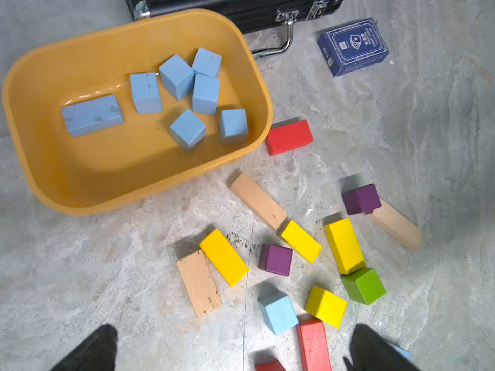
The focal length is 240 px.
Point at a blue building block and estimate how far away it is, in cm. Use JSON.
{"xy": [93, 115], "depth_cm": 27.3}
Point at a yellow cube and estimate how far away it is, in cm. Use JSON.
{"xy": [325, 306], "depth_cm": 26.5}
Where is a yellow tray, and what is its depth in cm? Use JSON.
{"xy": [88, 173], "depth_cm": 27.6}
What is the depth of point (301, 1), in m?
0.316
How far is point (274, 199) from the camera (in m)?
0.308
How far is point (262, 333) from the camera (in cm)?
27.8
